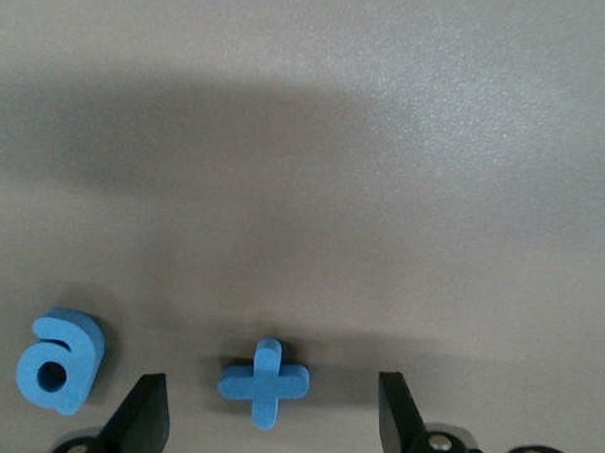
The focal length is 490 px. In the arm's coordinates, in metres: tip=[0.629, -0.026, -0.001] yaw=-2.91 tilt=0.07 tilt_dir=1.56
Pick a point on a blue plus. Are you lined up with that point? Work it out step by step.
Blue plus: at (266, 383)
Going straight down, the gripper lands at: (272, 393)
Gap right in the image ≈ -0.002 m
Gap up in the image ≈ 0.005 m
Image right, in the arm's axes = (cos(yaw), sin(yaw)) = (cos(-2.91), sin(-2.91)) = (-0.973, -0.230)
Image up, in the arm's axes = (-sin(yaw), cos(yaw)) = (0.230, -0.973)
Move = gap right × image right + gap up × image up = -0.002 × (-0.973, -0.230) + 0.005 × (0.230, -0.973) = (0.003, -0.004) m
New position = tip + move = (0.629, -0.026) + (0.003, -0.004) = (0.632, -0.030) m
Distance to move = √(0.003² + (-0.004)²) = 0.005 m
Lined up (within 0.02 m)? 0.005 < 0.02, so yes
